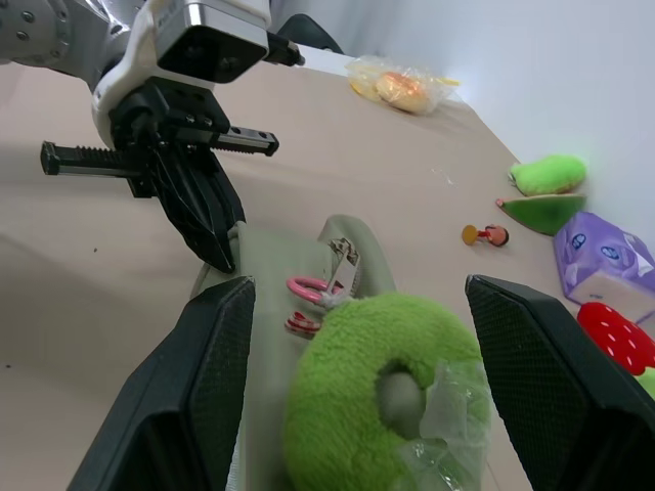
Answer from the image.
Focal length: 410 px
| estimated depth of the surface at (454, 254) | 48.6 centimetres |
| the surface at (51, 57) depth from viewpoint | 23.1 centimetres |
| range to the surface at (546, 252) | 56.7 centimetres |
| range to the surface at (363, 392) | 10.0 centimetres |
| estimated 3D distance, the surface at (548, 469) to the surface at (102, 124) | 22.9 centimetres |
